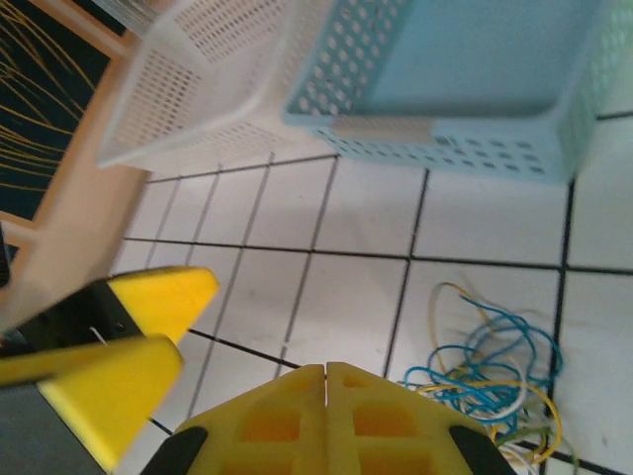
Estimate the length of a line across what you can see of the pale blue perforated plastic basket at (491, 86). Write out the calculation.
Actual size ≈ 21.4 cm
Edge pixels: (293, 91), (606, 91)
Size in the image = 606 − 293 = 313 px
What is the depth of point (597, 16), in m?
0.183
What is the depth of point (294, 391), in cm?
7.6
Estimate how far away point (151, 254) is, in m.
0.549
